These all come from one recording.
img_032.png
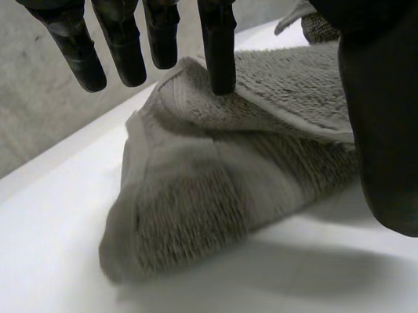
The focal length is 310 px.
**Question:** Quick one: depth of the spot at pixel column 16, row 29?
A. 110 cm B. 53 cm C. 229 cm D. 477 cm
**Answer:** B

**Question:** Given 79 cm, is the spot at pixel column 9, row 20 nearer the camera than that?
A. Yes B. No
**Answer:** A

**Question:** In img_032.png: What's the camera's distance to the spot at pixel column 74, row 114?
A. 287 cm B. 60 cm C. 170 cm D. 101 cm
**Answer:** B

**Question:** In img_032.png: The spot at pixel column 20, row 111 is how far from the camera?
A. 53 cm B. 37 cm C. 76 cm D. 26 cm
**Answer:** A

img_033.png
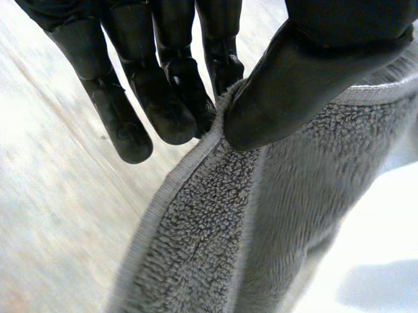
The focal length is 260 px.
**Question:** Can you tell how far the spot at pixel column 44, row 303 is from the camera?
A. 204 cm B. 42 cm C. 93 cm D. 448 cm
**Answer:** B

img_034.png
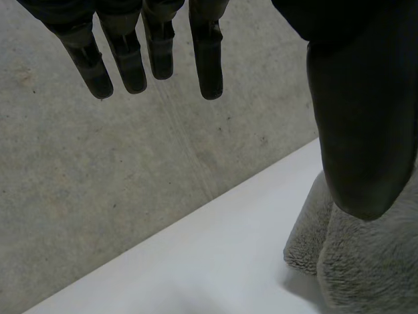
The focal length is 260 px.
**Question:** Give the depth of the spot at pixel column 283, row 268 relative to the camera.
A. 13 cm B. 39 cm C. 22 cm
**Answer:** B

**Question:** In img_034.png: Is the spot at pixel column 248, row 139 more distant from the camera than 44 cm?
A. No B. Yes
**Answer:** B

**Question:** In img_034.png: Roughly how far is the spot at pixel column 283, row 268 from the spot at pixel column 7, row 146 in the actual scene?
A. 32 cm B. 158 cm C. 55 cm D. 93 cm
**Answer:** C

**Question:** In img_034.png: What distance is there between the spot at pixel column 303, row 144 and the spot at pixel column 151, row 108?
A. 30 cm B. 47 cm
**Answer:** B

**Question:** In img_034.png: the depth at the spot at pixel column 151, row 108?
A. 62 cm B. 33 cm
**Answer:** A

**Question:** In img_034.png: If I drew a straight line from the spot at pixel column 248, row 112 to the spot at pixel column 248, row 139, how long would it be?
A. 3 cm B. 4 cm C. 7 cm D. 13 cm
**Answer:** C

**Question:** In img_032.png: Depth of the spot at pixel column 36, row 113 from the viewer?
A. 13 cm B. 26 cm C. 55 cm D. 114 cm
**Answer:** C

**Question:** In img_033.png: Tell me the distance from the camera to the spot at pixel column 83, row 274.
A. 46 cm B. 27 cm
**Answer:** A

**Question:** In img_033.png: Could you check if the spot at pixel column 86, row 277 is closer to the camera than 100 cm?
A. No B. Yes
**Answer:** B

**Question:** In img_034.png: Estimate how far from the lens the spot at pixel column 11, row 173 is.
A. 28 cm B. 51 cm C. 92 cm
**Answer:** B

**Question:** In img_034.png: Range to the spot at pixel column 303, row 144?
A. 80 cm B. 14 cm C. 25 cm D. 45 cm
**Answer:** A

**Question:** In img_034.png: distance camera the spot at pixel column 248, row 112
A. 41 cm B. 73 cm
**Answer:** B

